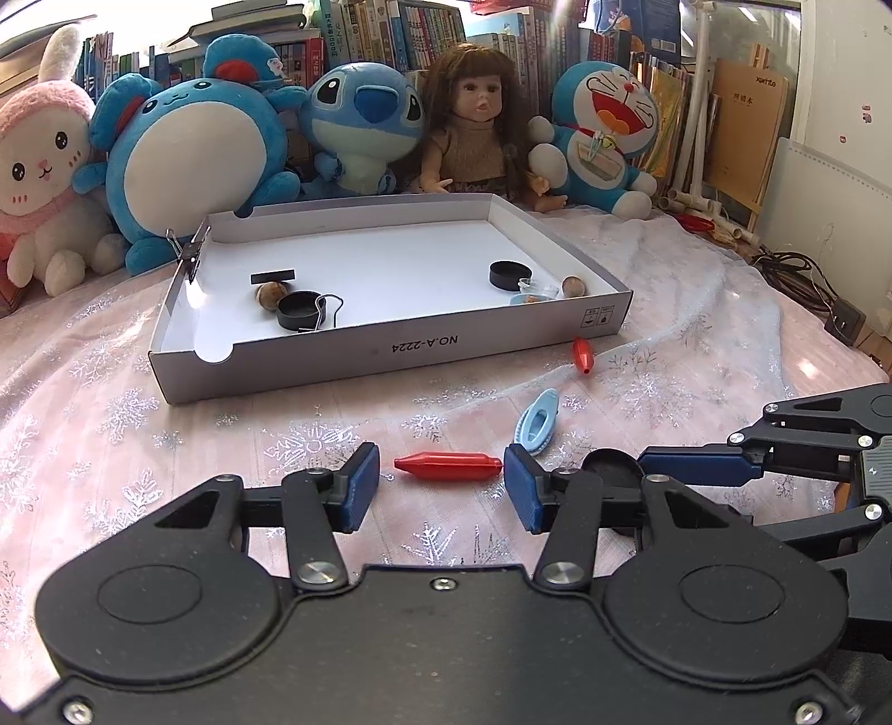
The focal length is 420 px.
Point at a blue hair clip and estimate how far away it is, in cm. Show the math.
Pixel: (536, 420)
Edge pixels: (522, 413), (554, 427)
Span in the image = √((554 - 522)² + (427 - 413)²) = 35 px
True span ≈ 1.7 cm
Depth = focal length · true span / span in the image = 420 · 1.7 / 35 = 20.4 cm
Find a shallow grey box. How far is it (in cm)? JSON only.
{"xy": [389, 348], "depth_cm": 21.6}
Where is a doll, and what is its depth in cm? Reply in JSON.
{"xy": [479, 122], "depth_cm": 45.0}
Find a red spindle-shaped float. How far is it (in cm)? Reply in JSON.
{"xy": [446, 465], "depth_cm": 16.6}
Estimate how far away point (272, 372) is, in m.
0.199
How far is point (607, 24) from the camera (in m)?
0.553
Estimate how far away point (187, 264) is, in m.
0.255
